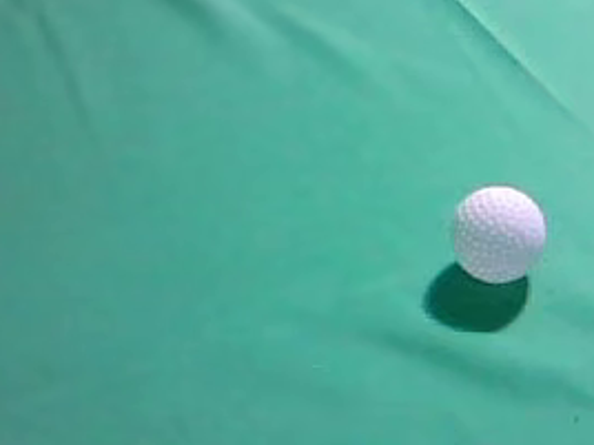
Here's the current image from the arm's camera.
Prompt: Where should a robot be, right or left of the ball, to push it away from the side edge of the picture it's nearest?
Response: Right.

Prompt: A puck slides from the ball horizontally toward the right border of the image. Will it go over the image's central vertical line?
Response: No.

